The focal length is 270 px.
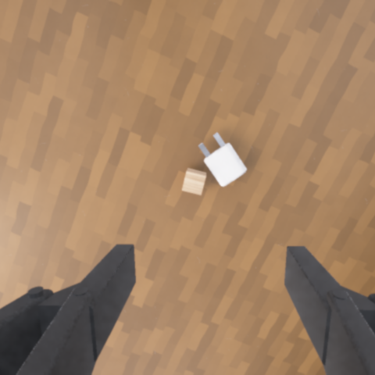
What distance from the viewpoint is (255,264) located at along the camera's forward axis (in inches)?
14.81

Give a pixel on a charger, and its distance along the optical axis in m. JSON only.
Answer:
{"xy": [223, 162], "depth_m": 0.330}

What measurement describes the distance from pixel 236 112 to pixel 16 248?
35.0 cm

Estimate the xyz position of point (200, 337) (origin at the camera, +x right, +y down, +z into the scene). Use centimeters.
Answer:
(2.0, 22.6, 41.0)

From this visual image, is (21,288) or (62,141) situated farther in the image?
(21,288)

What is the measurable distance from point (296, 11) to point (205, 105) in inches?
5.70

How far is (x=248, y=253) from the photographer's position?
37.3 cm

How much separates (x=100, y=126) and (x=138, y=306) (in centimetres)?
25.8

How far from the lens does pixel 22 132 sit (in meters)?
0.356

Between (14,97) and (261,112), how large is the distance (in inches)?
11.79

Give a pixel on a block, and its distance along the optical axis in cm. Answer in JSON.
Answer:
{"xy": [193, 181], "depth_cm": 33.0}

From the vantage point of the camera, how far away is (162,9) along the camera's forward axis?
1.020ft

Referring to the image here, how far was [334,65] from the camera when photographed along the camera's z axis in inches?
12.18

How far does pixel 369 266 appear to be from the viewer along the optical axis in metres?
0.365

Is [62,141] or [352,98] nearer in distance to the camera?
[352,98]

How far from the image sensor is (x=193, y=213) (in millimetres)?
365

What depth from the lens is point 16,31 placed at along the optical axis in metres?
0.329

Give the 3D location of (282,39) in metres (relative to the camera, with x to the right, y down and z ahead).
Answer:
(0.110, -0.171, 0.308)
